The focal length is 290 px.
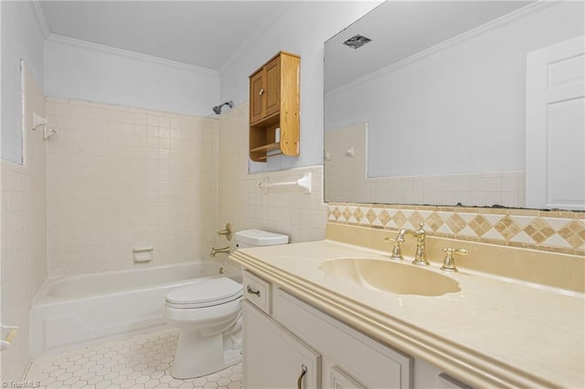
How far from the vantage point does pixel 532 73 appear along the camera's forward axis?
33.3 inches

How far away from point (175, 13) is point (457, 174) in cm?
214

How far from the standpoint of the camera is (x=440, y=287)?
93cm

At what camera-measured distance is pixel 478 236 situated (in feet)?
3.15

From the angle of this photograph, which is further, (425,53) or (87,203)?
(87,203)

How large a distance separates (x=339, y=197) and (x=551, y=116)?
89 cm

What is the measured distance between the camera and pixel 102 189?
8.54 ft

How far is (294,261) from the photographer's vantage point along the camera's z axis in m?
1.08

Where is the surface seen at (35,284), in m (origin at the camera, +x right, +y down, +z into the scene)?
(-1.75, 0.61, 2.00)

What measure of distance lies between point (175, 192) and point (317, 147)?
1.80 m

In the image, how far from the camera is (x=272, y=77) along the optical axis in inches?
73.0

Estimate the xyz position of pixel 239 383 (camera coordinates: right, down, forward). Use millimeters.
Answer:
(-296, 1067, 1648)

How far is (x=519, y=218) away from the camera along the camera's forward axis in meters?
0.87

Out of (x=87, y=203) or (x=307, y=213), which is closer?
(x=307, y=213)

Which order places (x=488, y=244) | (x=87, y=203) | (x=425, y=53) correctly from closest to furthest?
(x=488, y=244) < (x=425, y=53) < (x=87, y=203)

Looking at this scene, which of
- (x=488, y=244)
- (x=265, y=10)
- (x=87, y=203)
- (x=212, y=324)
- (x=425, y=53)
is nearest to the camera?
(x=488, y=244)

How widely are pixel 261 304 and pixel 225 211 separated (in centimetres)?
192

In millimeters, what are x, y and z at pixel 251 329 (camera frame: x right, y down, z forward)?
(-168, 557, 1210)

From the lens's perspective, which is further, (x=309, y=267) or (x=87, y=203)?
(x=87, y=203)

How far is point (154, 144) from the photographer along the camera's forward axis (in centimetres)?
282

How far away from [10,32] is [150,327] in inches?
79.6

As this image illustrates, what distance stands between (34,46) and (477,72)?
275 centimetres

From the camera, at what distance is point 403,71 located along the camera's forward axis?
48.6 inches
